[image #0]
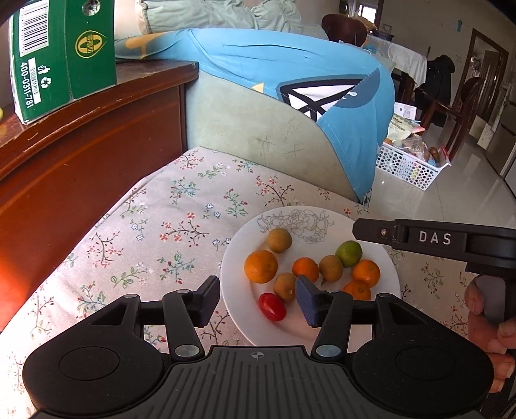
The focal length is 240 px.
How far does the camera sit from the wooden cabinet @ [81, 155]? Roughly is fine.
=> 22cm
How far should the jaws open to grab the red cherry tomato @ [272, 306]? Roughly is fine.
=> 2cm
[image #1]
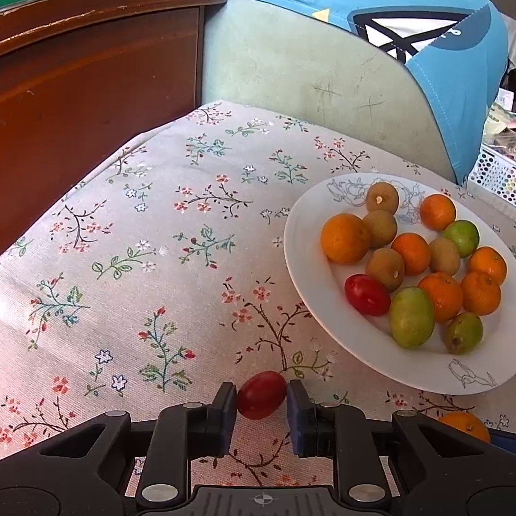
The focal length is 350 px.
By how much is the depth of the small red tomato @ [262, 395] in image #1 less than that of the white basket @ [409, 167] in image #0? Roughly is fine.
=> 87cm
